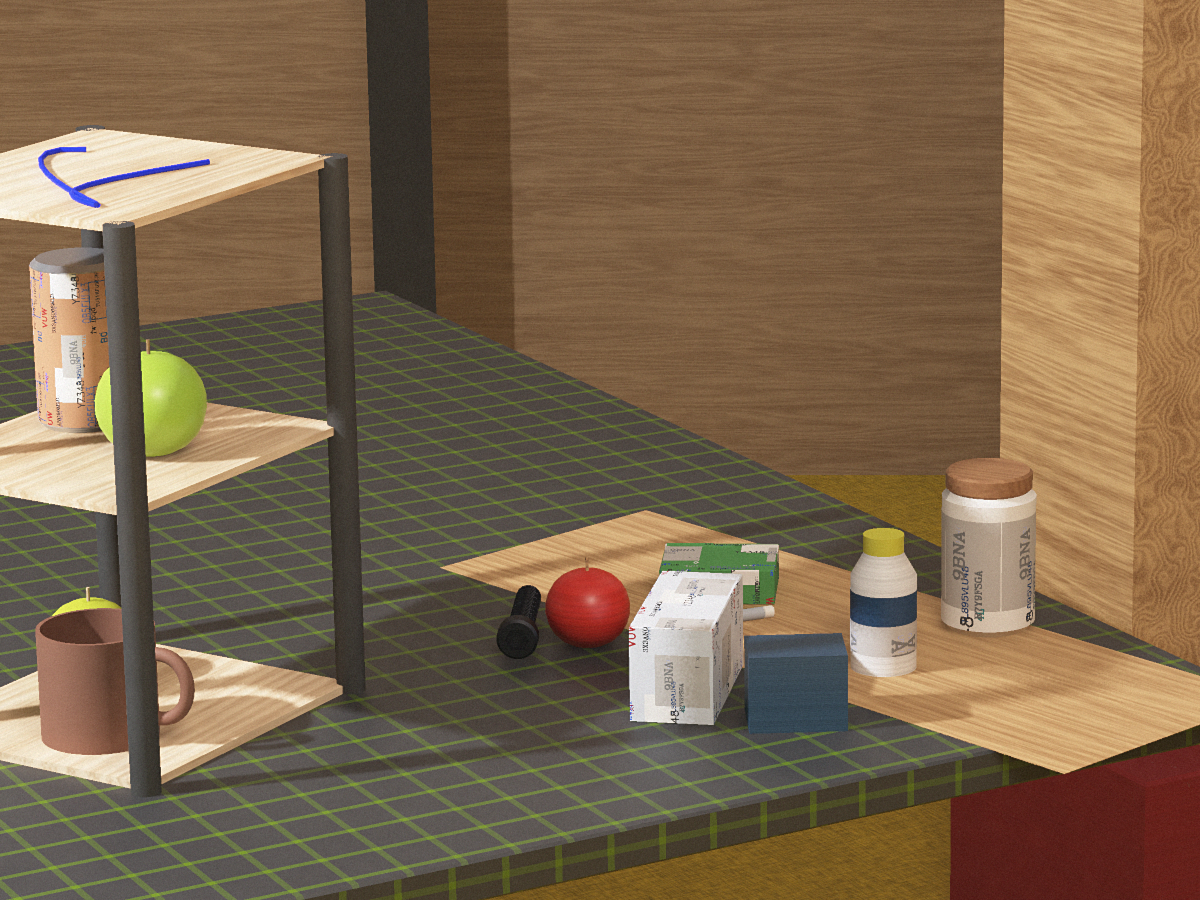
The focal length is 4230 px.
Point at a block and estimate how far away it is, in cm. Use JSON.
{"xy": [796, 683], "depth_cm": 296.4}
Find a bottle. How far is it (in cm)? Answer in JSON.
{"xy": [883, 607], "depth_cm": 307.0}
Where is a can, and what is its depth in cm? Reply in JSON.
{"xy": [69, 336], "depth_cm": 298.7}
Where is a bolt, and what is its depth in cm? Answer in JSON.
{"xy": [521, 625], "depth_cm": 312.9}
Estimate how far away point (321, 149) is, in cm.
637.2
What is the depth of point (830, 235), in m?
6.364
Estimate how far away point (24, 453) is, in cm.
296.2
